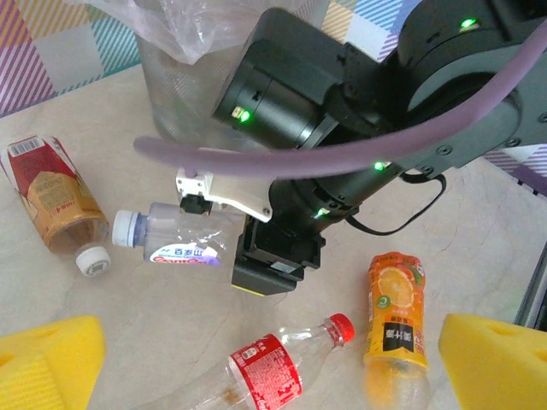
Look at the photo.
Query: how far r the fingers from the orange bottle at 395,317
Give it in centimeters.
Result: approx. 29.6 cm
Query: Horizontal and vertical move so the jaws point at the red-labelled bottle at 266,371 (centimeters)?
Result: 0.3 cm left / 18.9 cm down
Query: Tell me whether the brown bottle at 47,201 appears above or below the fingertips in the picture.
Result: above
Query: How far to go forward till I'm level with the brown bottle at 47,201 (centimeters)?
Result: approx. 24.9 cm
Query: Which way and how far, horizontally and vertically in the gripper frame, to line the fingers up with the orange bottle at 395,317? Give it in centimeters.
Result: 13.1 cm right / 18.3 cm down
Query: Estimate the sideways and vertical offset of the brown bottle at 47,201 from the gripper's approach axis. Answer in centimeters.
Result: 23.2 cm left / 7.6 cm down
